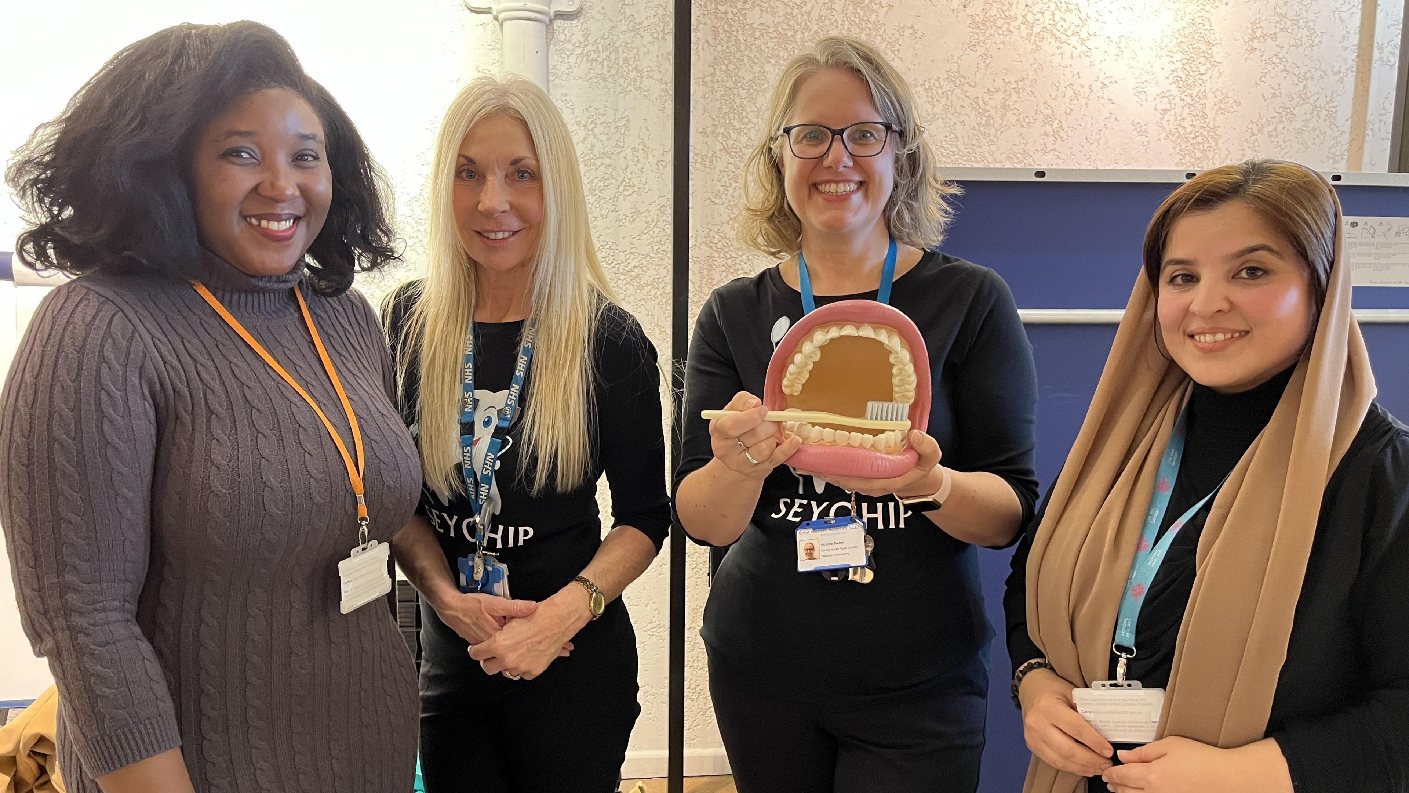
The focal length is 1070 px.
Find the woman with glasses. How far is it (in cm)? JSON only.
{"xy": [917, 518], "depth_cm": 132.7}
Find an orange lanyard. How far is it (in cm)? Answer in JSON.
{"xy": [305, 394], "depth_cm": 117.6}
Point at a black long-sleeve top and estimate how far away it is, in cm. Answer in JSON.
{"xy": [907, 548], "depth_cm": 131.7}
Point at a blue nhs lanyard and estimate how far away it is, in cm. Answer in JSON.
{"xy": [1150, 546], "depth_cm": 118.8}
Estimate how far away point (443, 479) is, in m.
1.421
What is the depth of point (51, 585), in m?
1.004
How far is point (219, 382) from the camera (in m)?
1.106
